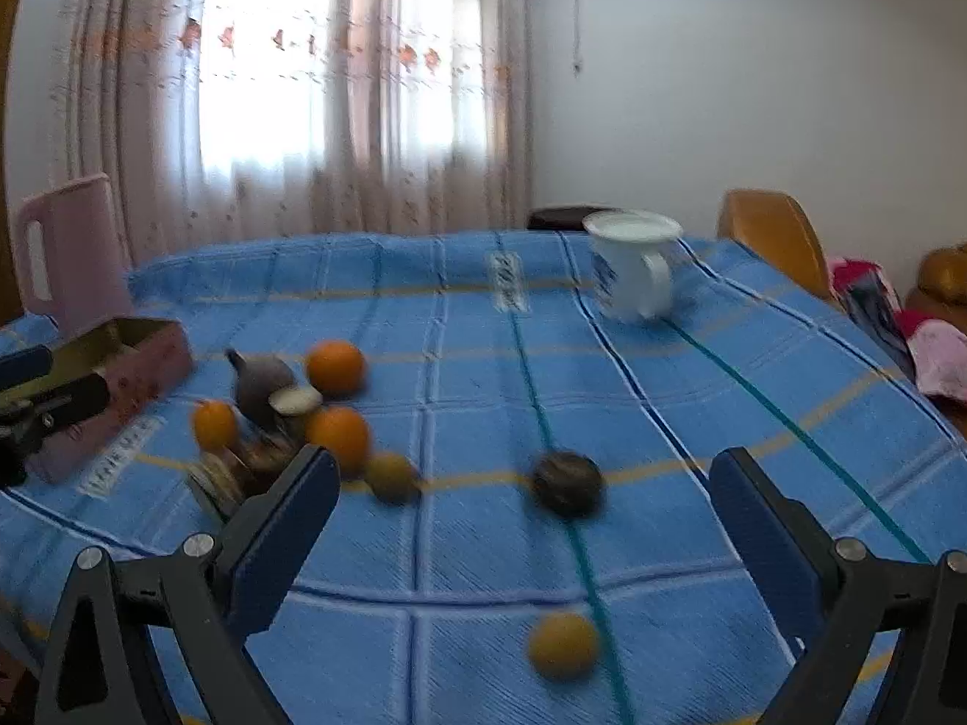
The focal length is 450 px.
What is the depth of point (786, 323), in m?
0.328
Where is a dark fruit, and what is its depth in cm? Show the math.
Position in the image: (567, 483)
Edges: (528, 481), (604, 492)
Span in pixels = sqrt((604 - 528)^2 + (492 - 481)^2) = 77 px
Real span: about 3.8 cm
Depth = focal length * real span / span in pixels = 450 * 3.8 / 77 = 22.2 cm
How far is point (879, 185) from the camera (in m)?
1.811
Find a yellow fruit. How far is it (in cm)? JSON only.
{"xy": [563, 645], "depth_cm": 12.9}
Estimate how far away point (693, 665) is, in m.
0.123
